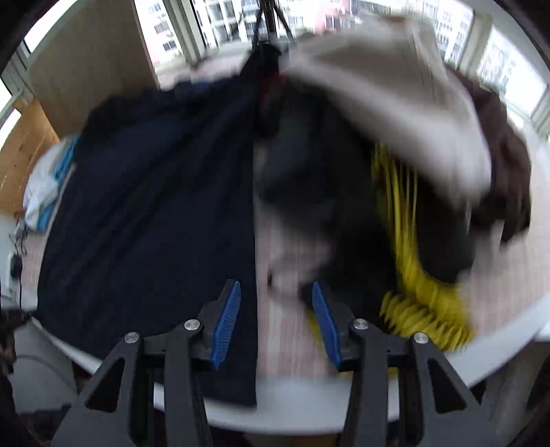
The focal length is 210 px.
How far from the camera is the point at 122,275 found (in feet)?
0.728

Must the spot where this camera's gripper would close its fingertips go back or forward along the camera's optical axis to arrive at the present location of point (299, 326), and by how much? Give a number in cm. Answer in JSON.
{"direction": "forward", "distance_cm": 5.9}

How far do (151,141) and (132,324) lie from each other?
29.2cm

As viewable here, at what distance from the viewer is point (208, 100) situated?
33.9 centimetres

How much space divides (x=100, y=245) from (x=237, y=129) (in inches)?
10.75

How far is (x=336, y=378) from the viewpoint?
0.538ft

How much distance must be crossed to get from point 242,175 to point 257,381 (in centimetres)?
23.9

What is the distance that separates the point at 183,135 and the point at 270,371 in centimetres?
35.4

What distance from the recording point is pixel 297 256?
213 millimetres

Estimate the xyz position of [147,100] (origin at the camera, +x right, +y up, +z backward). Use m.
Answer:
(-0.292, 0.292, -0.355)

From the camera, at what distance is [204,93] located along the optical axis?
1.117ft

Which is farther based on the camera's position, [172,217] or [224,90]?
[224,90]

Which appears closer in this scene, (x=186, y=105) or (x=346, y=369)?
(x=346, y=369)

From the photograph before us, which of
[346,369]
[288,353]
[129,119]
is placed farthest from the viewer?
[129,119]

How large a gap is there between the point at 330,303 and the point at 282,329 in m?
0.123

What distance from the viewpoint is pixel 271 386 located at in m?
0.170

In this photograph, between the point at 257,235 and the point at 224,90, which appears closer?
the point at 257,235

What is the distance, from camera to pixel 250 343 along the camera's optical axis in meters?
0.186

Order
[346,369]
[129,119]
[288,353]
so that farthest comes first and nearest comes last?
[129,119] > [288,353] > [346,369]

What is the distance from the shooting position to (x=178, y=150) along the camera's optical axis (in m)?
0.295

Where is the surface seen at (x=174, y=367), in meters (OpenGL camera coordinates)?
(-0.031, -0.043, -0.050)

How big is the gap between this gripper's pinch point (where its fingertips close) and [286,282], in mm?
80

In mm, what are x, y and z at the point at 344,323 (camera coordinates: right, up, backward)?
(28, -38, -75)

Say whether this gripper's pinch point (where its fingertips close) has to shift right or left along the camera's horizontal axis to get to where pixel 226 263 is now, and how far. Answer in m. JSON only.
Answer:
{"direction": "left", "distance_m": 0.053}

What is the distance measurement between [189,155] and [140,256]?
0.161 m

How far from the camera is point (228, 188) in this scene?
0.835ft

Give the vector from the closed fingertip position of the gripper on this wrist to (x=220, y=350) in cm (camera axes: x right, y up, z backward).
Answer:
(-2.2, -1.0, 6.1)
